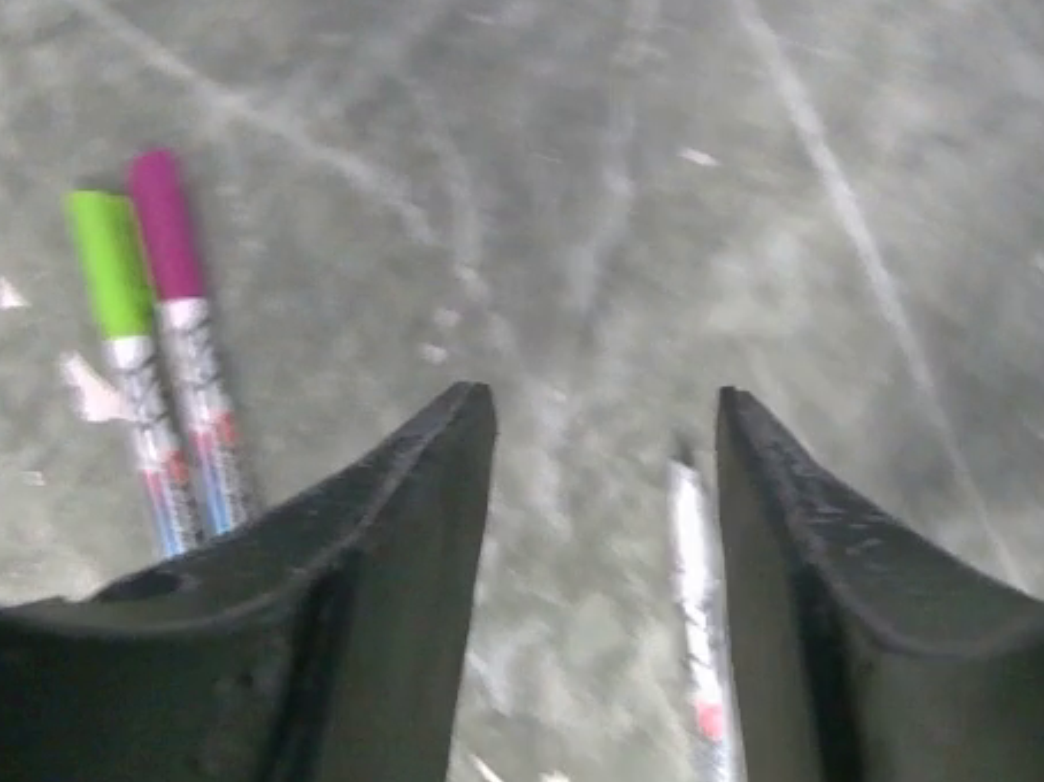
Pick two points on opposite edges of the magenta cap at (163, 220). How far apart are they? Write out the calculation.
Real size ≈ 4.0 cm
Opposite edges: (146, 155), (183, 297)
Size in the image = √((183 - 146)² + (297 - 155)²) = 147 px
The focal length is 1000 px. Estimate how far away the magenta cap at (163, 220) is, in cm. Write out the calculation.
Distance = focal length × real size / size in the image = 1000 × 4.0 / 147 = 27.2 cm
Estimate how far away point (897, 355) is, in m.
0.285
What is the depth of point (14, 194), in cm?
27.3
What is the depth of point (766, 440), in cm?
11.4
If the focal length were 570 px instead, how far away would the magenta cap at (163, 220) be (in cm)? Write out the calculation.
Distance = focal length × real size / size in the image = 570 × 4.0 / 147 = 15.5 cm
